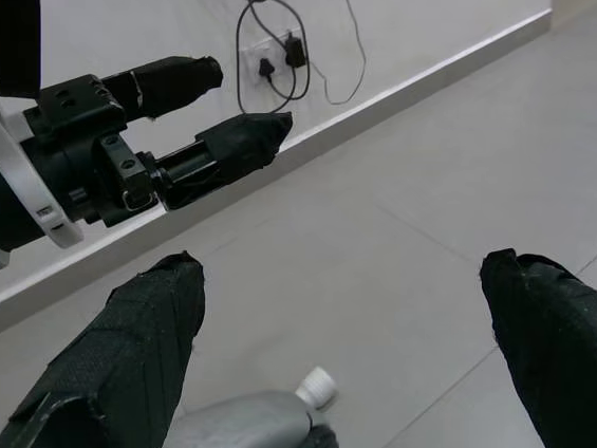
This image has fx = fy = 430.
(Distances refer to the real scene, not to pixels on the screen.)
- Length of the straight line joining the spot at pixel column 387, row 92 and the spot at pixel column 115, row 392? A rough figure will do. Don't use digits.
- forty-seven inches
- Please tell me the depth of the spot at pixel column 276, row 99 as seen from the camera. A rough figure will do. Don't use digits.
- thirty-nine inches
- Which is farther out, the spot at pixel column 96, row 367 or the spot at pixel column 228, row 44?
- the spot at pixel column 228, row 44
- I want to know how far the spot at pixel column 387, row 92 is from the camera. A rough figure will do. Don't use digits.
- forty-six inches
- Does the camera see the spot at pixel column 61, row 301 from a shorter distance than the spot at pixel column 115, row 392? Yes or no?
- no
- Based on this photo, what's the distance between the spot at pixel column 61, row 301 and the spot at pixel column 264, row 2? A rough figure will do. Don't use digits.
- thirty-one inches
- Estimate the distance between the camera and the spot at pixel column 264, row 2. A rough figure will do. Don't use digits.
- thirty-five inches
